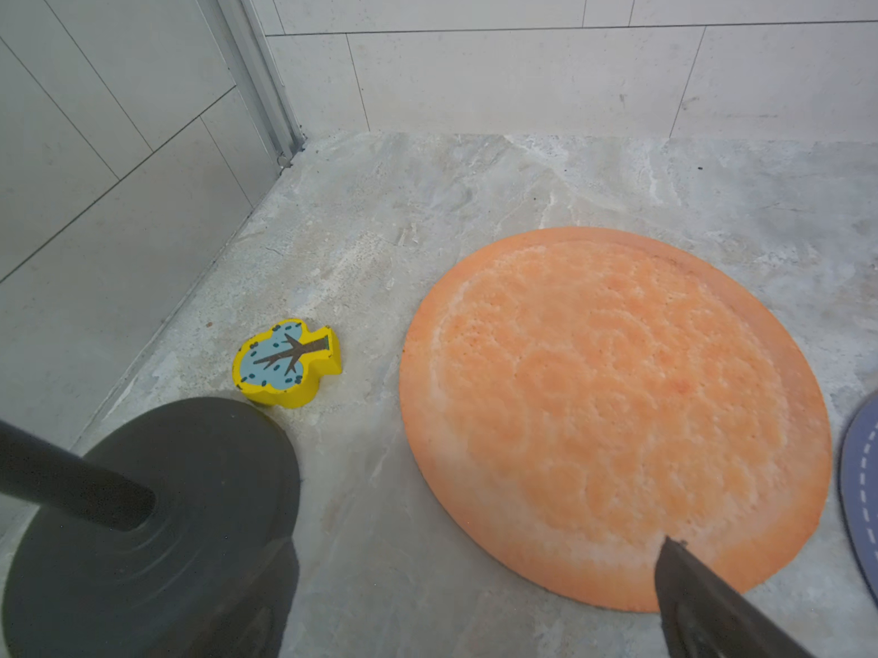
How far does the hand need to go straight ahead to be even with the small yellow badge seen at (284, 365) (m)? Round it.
That'd be 0.11 meters.
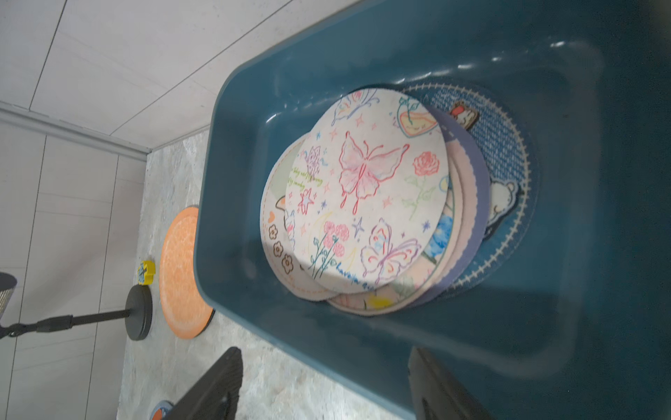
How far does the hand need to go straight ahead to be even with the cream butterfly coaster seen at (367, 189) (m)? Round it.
That'd be 0.15 meters.
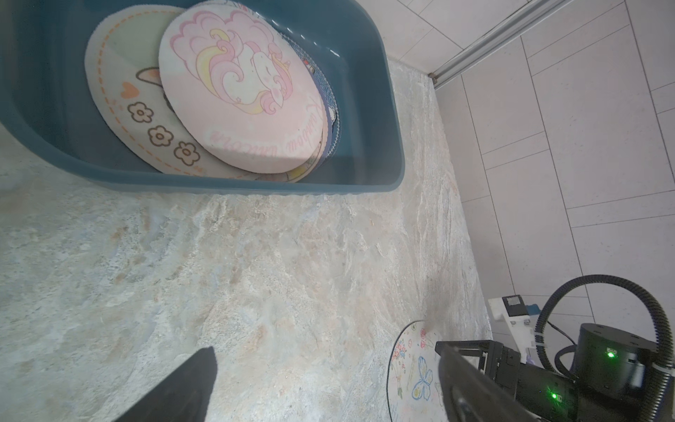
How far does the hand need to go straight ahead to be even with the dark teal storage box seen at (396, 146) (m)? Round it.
That'd be 0.26 meters.
